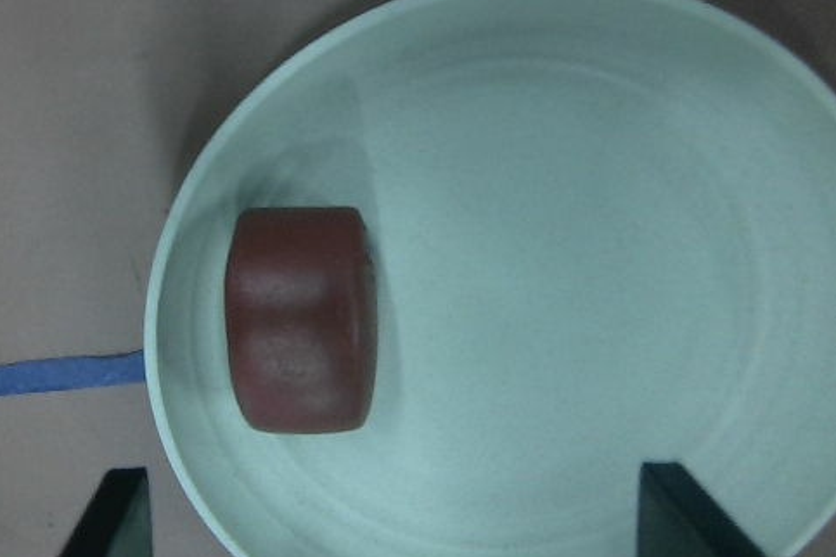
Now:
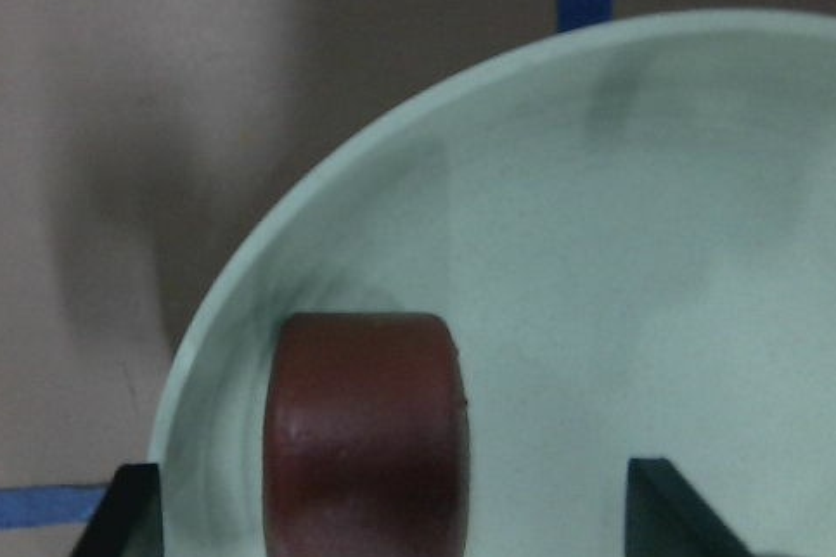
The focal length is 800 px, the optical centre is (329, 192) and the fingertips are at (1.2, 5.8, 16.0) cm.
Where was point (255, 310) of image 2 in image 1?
[219, 208]
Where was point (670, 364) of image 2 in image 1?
[540, 250]
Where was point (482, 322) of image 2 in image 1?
[393, 218]
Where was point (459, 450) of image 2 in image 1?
[364, 297]
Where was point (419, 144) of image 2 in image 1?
[334, 79]
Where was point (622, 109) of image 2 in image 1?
[483, 51]
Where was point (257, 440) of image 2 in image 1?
[221, 299]
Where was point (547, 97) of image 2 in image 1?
[425, 41]
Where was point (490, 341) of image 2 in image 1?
[401, 233]
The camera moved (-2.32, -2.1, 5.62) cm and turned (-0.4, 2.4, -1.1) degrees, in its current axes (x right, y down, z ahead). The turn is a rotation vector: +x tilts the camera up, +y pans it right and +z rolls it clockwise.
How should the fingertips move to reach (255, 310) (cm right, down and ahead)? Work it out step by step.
Match in image 1: (219, 208)
Lens distortion: small
Corrected for the turn = (219, 208) rotated by (0.4, -2.4, 1.1) degrees = (184, 200)
Disparity in y = 200 - 310 = -110 px
Pixels from centre = 200 - 192 = 8 px
Depth = (focal length * move down - pixels from centre * move ahead) / disparity = (800 * (-2.1) - 8 * 5.62) / (-110) = (-1680 - 44.96) / (-110) = -1724.96 / (-110) = 15.7 cm
Right of the camera = (x - centre x) * depth / focal length = (255 - 329) * 15.7 / 800 = -1.5 cm
Down from the camera = (y - centre y) * depth / focal length = (310 - 192) * 15.7 / 800 = 2.3 cm
From the fingertips = (right, down, depth) - fingertips = (-1.5, 2.3, 15.7) - (1.2, 5.8, 16.0) = (-2.7, -3.5, -0.3) cm
Would the fingertips close on that exact spot? no
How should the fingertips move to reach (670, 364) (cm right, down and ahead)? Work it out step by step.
Match in image 1: (540, 250)
Lens distortion: small
Corrected for the turn = (540, 250) rotated by (0.4, -2.4, 1.1) degrees = (503, 248)
Disparity in x = 503 - 670 = -167 px
Pixels from centre = 503 - 329 = 174 px
Depth = (focal length * move right - pixels from centre * move ahead) / disparity = (800 * (-2.32) - 174 * 5.62) / (-167) = (-1856 - 977.88) / (-167) = -2833.88 / (-167) = 17.0 cm
Right of the camera = (x - centre x) * depth / focal length = (670 - 329) * 17.0 / 800 = 7.2 cm
Down from the camera = (y - centre y) * depth / focal length = (364 - 192) * 17.0 / 800 = 3.7 cm
From the fingertips = (right, down, depth) - fingertips = (7.2, 3.7, 17.0) - (1.2, 5.8, 16.0) = (6.0, -2.1, 1.0) cm
Would the fingertips close on that exact spot? no
